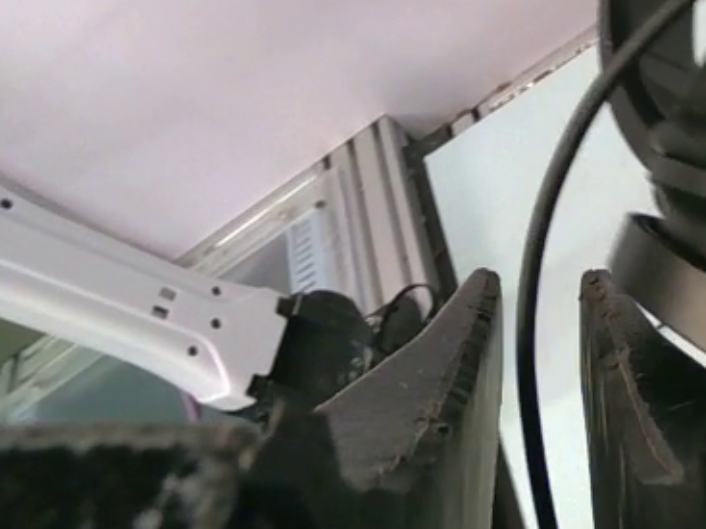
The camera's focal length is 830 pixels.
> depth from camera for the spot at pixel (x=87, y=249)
18.1 inches
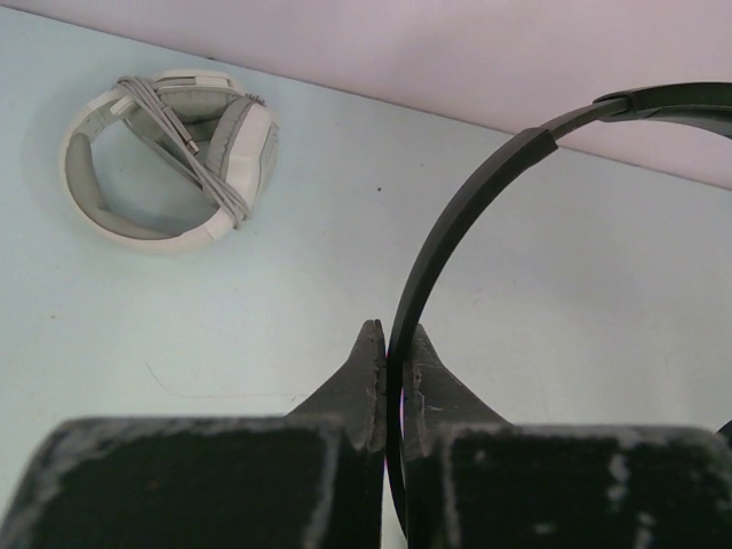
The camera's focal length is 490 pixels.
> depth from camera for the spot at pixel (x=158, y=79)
19.0 inches
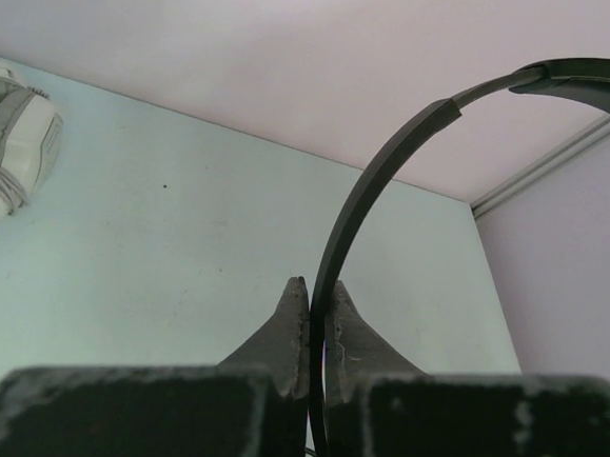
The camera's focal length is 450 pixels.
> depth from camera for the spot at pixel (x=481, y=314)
32.8 inches
